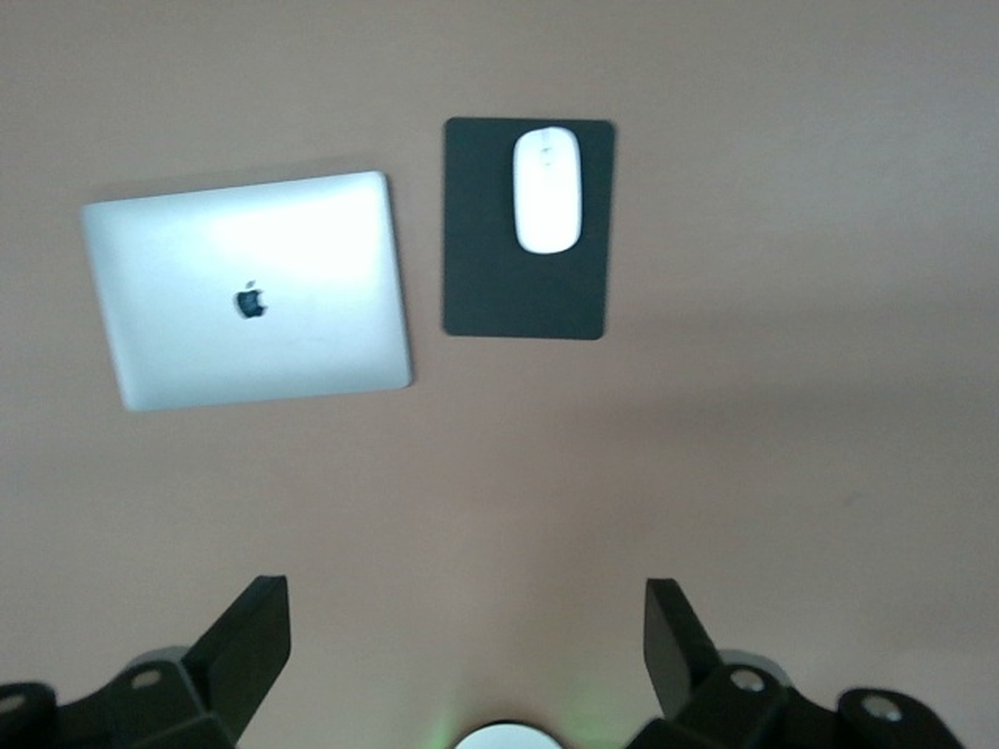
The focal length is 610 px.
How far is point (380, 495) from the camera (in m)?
0.651
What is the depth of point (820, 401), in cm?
62.0
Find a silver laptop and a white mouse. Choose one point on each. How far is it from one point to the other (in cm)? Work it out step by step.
Silver laptop: pixel (258, 292), depth ≈ 60.1 cm
White mouse: pixel (547, 155), depth ≈ 55.7 cm
Gap across the image ≈ 30.9 cm
Depth gap = 60.1 − 55.7 = 4.4 cm
Distance = √(gap across the image² + depth gap²) = √(30.9² + 4.4²) = 31.2 cm
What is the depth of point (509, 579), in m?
0.668
